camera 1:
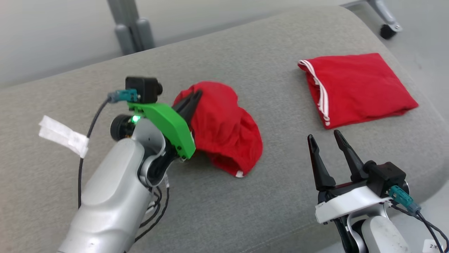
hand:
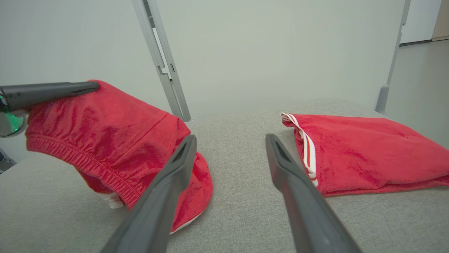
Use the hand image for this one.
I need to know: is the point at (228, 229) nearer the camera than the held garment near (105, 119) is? No.
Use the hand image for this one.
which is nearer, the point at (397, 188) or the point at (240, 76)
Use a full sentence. Measured from the camera, the closer of the point at (397, 188) and the point at (240, 76) is the point at (397, 188).
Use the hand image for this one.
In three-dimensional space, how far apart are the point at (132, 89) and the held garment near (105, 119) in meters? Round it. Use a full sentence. The straight-line distance between the point at (132, 89) and the held garment near (105, 119) is 0.66 m.
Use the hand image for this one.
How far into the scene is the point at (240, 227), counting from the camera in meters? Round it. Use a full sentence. The z-distance from the camera to the point at (240, 227) is 0.21 m.
